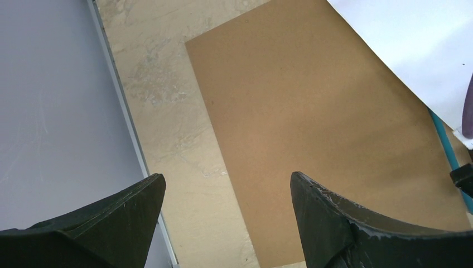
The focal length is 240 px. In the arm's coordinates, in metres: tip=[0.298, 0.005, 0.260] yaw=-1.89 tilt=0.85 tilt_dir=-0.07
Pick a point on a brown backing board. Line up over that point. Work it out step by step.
Brown backing board: pixel (315, 114)
Going straight down, the gripper lands at: (275, 150)
Error right in the picture: about 0.061 m
Error up in the picture: about 0.057 m
Picture right, in the arm's axes = (cos(yaw), sin(yaw)) = (cos(-1.89), sin(-1.89)) = (-0.314, -0.949)
Picture up, in the arm's axes = (-sin(yaw), cos(yaw)) = (0.949, -0.314)
Move = error right * picture right + error up * picture up = 0.061 * (-0.314, -0.949) + 0.057 * (0.949, -0.314) = (0.035, -0.076) m
New position = tip + move = (0.298, 0.005) + (0.035, -0.076) = (0.333, -0.071) m
Length of the move = sqrt(0.035^2 + (-0.076)^2) = 0.084 m
Already lined up (within 0.02 m)? 0.084 >= 0.02, so no
